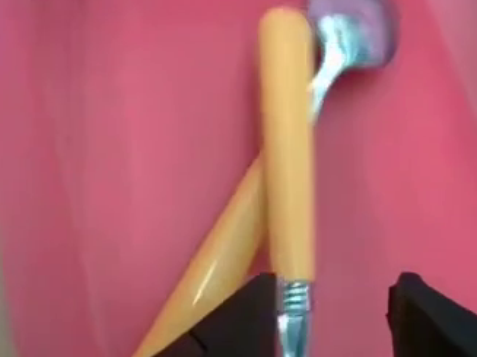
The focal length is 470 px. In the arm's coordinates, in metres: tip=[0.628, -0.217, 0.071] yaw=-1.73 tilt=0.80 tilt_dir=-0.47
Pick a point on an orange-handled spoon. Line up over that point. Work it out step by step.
Orange-handled spoon: pixel (286, 155)
Going straight down, the gripper lands at: (297, 316)
Offset right in the picture ≈ -0.005 m
Offset up in the picture ≈ 0.049 m
Picture right, in the arm's axes = (cos(yaw), sin(yaw)) = (cos(-1.73), sin(-1.73)) = (-0.159, -0.987)
Picture up, in the arm's axes = (-sin(yaw), cos(yaw)) = (0.987, -0.159)
Move = offset right × picture right + offset up × picture up = -0.005 × (-0.159, -0.987) + 0.049 × (0.987, -0.159) = (0.049, -0.003) m
Goal = tip + move = (0.628, -0.217) + (0.049, -0.003) = (0.677, -0.220) m
Distance to move = √(0.049² + (-0.003)²) = 0.049 m
Lined up to begin with (within 0.02 m)? 0.049 ≥ 0.02, so no
